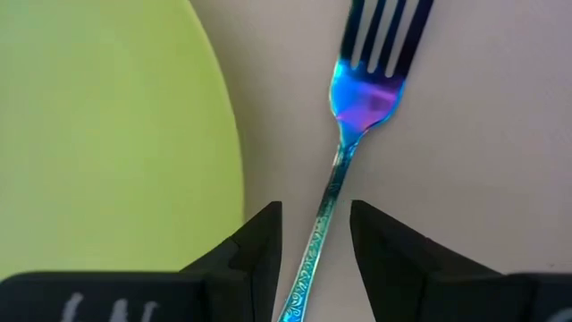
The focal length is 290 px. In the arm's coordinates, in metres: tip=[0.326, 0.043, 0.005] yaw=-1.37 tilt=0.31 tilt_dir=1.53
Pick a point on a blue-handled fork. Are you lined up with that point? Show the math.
Blue-handled fork: pixel (344, 152)
Going straight down, the gripper lands at: (315, 211)
Gap right in the image ~ 0.009 m
Gap up in the image ~ 0.023 m
Image right, in the arm's axes = (cos(yaw), sin(yaw)) = (cos(-1.37), sin(-1.37)) = (0.199, -0.980)
Image up, in the arm's axes = (-sin(yaw), cos(yaw)) = (0.980, 0.199)
Move = gap right * image right + gap up * image up = 0.009 * (0.199, -0.980) + 0.023 * (0.980, 0.199) = (0.024, -0.004) m
Target = tip + move = (0.326, 0.043) + (0.024, -0.004) = (0.350, 0.039) m
Length of the move = sqrt(0.024**2 + (-0.004)**2) = 0.024 m
Lined up (within 0.02 m)? 0.024 >= 0.02, so no
